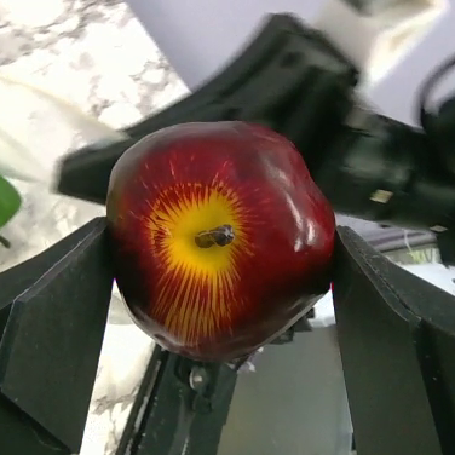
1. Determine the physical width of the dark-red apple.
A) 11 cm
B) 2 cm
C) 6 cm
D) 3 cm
C)
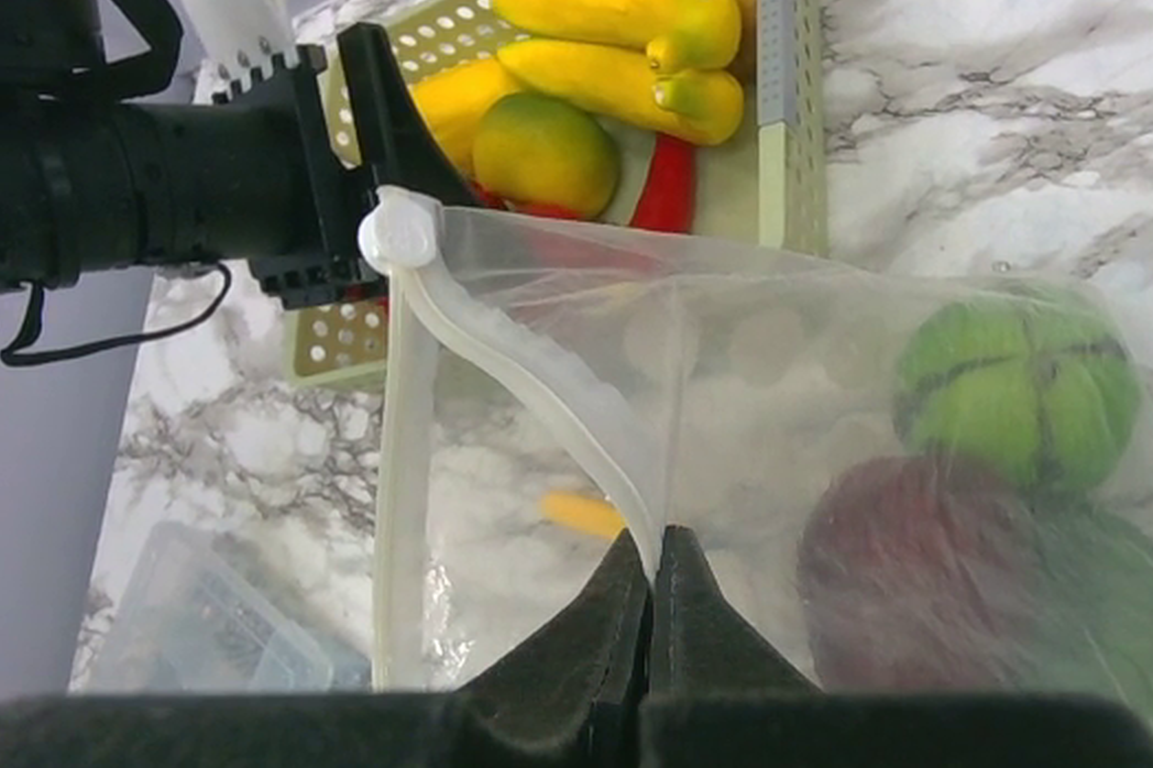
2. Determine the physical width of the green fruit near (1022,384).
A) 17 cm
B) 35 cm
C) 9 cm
C)
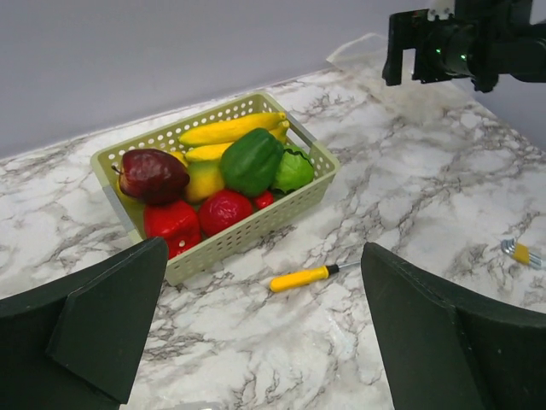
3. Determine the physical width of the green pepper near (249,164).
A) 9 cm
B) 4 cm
A)
